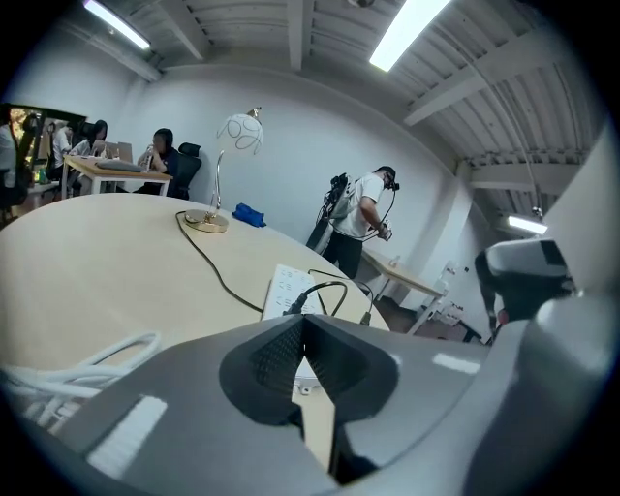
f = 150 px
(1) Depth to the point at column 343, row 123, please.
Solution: 1433 mm.
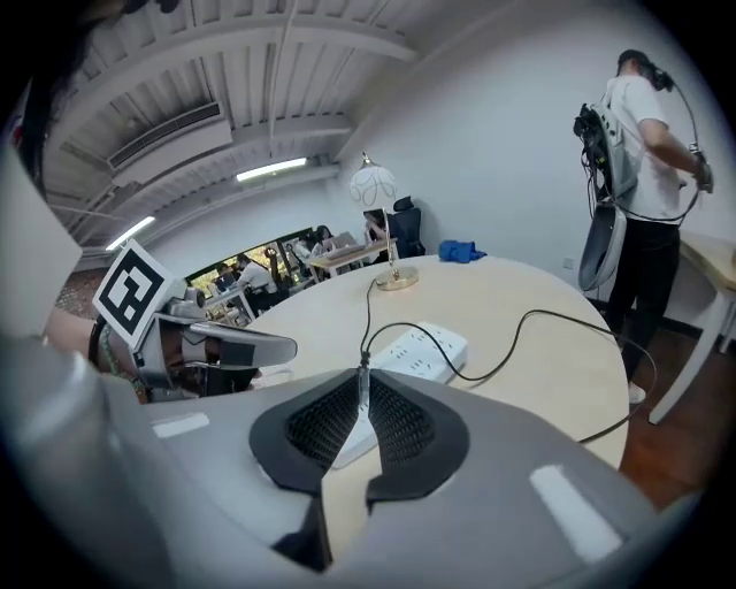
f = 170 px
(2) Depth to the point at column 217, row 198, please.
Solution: 2262 mm.
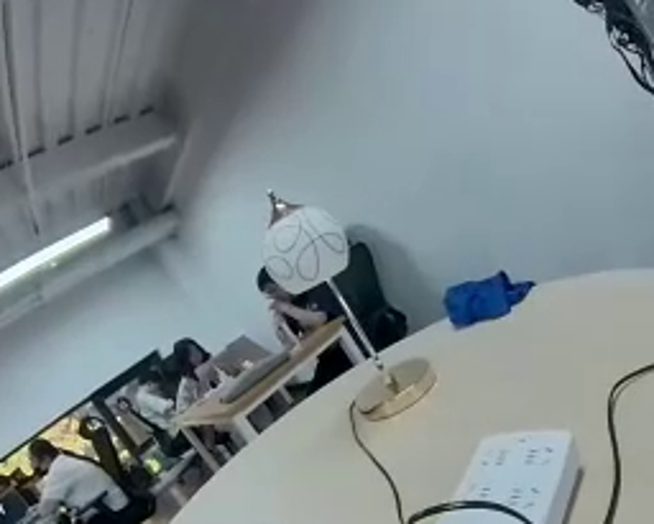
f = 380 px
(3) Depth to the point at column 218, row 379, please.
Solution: 1913 mm.
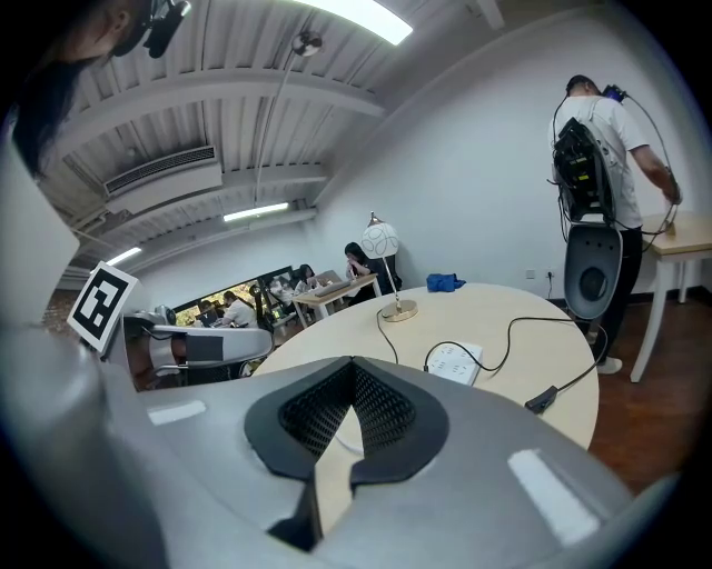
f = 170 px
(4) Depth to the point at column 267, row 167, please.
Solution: 2063 mm.
